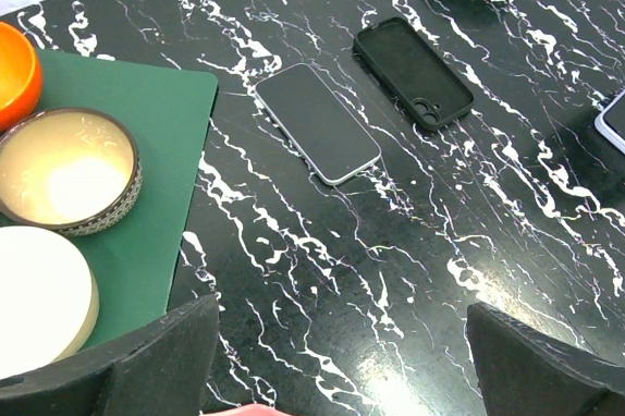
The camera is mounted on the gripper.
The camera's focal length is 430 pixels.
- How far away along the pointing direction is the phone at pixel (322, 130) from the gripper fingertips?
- Approximately 305 mm.
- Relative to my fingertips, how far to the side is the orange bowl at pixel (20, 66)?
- 308 mm left, more or less.
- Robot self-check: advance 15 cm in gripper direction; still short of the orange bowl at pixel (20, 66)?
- Yep.
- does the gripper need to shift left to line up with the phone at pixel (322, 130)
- Yep.
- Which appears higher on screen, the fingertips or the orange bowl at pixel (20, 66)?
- In the image, the orange bowl at pixel (20, 66) appears higher than the fingertips.
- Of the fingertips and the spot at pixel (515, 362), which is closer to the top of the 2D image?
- The fingertips are nearer the top of the 2D image than the spot at pixel (515, 362).
